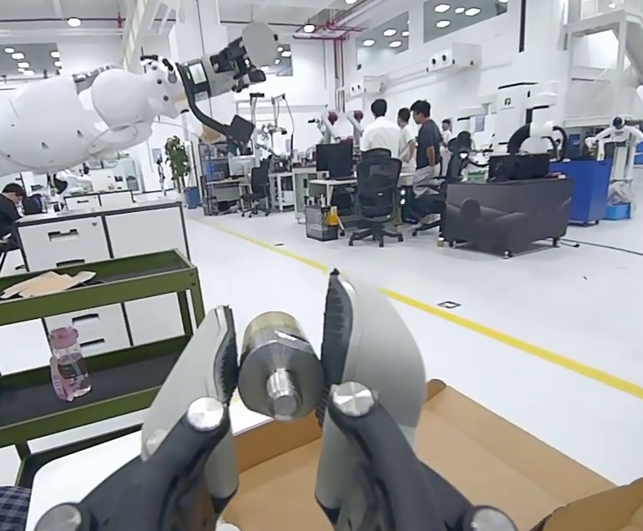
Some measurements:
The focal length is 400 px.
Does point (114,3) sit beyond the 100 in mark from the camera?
Yes
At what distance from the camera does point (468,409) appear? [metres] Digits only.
0.65
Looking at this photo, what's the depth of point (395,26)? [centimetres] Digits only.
595
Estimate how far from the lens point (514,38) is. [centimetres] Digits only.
471
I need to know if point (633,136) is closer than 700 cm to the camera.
Yes
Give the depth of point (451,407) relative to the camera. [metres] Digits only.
0.66
